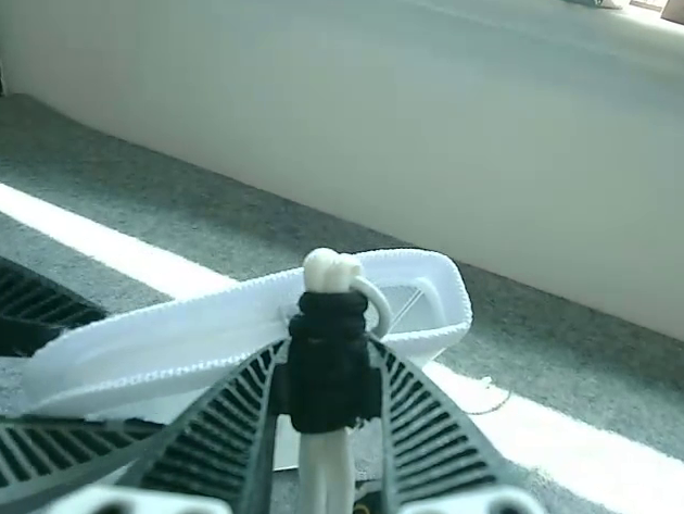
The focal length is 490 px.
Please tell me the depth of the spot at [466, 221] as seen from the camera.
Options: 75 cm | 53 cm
53 cm
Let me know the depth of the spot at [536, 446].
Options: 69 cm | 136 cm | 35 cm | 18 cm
35 cm
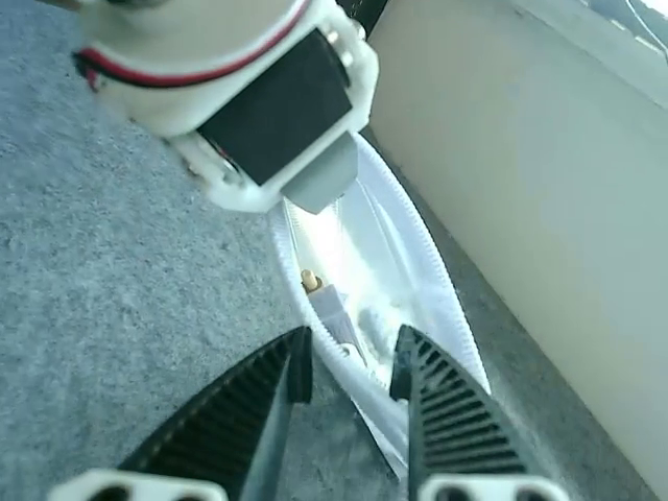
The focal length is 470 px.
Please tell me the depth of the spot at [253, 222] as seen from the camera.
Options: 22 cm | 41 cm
41 cm
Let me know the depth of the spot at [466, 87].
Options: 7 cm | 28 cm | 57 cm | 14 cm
57 cm
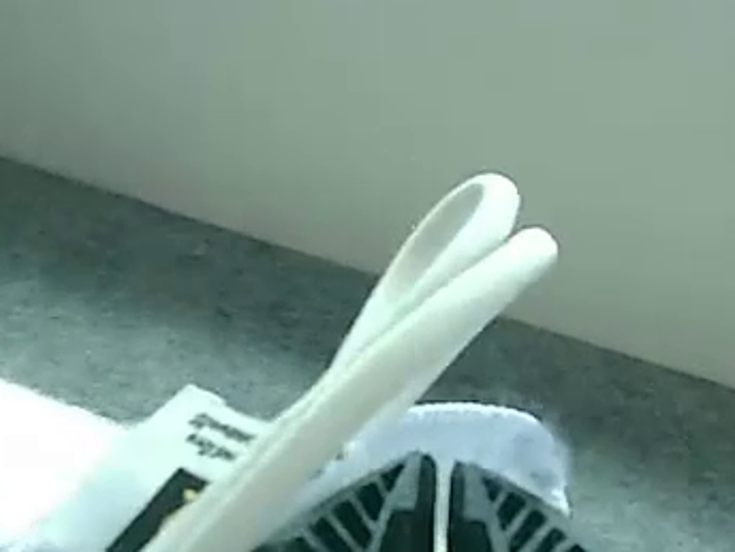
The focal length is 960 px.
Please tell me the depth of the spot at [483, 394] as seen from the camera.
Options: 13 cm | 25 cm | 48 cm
48 cm
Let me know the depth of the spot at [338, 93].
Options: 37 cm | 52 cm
52 cm
